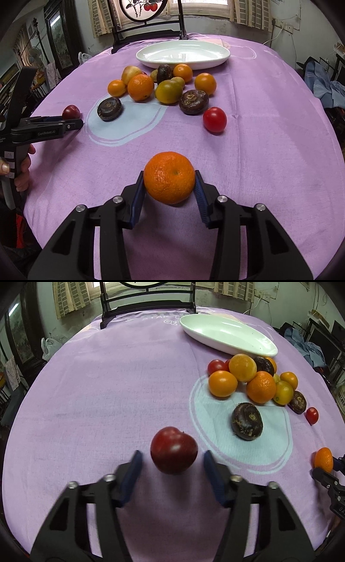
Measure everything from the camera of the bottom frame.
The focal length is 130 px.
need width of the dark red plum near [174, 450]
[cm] 3.7 cm
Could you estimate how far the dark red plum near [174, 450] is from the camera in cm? 9.2 cm
